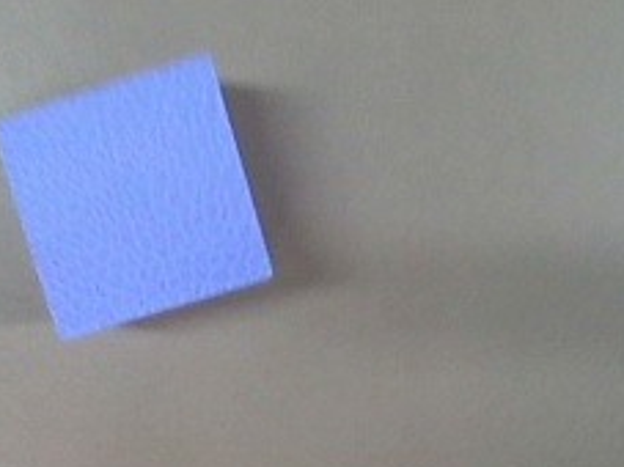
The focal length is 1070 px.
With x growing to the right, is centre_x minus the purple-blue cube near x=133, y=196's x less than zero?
no
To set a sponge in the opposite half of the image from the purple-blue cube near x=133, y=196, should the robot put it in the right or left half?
right
